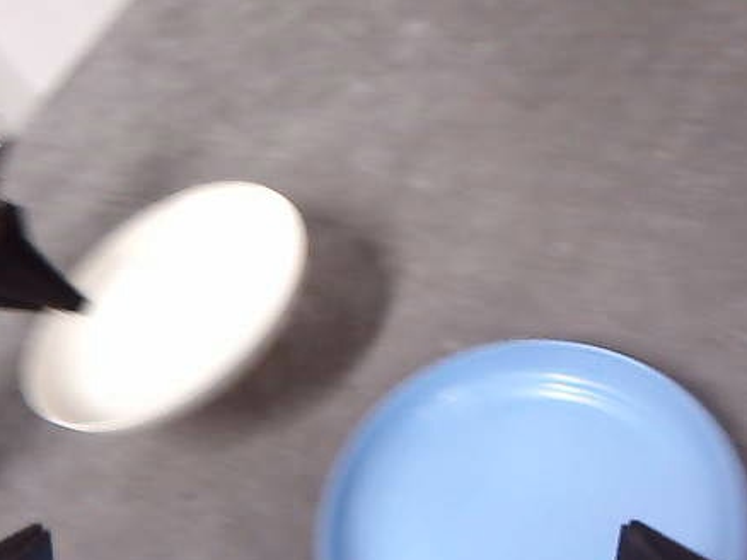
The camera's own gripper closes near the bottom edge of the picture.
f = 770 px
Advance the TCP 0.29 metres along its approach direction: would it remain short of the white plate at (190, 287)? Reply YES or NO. YES
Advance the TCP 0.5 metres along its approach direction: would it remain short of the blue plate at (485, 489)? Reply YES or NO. NO
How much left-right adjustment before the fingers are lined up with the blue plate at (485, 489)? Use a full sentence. Compared with the fingertips, the blue plate at (485, 489) sits off to the side by 78 millimetres right.
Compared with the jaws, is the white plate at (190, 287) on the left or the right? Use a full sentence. To grasp the white plate at (190, 287), the jaws have to slide left.
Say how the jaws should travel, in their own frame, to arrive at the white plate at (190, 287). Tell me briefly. You'd move 97 millimetres left, 68 millimetres down and 397 millimetres forward.
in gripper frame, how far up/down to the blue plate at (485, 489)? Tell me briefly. Shift 134 millimetres down.
